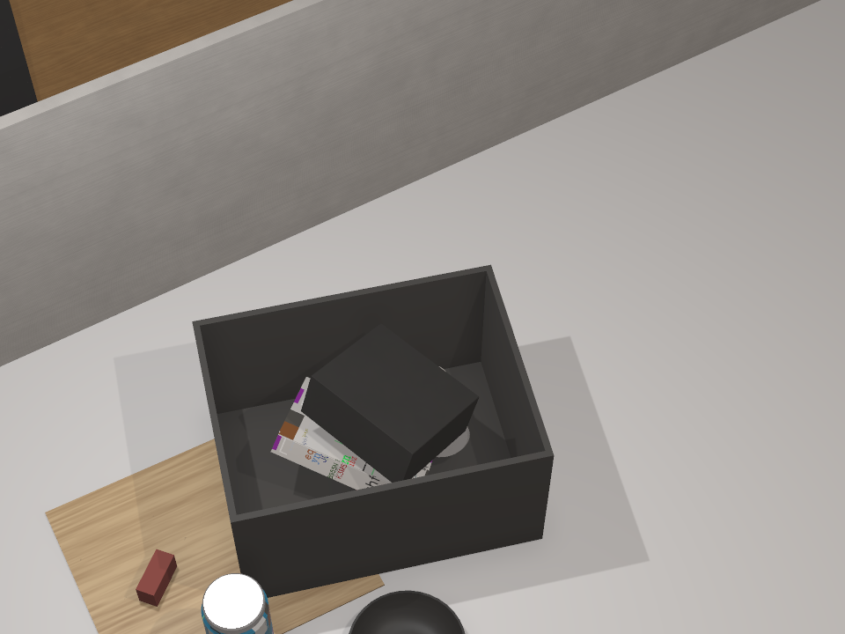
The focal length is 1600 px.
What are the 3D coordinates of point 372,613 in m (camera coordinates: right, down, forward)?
(-0.064, 0.380, 2.051)

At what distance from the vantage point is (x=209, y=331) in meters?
2.079

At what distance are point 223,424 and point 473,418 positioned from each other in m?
0.350

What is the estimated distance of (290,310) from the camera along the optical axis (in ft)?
6.835

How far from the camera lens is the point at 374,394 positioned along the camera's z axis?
79.43 inches

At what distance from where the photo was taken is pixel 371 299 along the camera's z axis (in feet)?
6.914

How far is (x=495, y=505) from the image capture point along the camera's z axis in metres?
2.025

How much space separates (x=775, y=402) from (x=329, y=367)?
0.661 meters

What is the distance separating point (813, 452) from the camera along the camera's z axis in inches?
87.23

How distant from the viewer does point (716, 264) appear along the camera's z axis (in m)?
2.403

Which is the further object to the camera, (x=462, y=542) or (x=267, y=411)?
(x=267, y=411)

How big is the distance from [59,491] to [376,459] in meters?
0.469

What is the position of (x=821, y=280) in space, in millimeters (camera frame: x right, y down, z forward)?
(596, -55, 2387)

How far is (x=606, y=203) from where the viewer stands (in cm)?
247.0

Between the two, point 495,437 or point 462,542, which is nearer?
point 462,542

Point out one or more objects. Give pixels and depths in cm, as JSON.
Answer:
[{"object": "block", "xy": [156, 578], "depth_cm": 206.2}]

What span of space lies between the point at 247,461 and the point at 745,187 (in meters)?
0.895
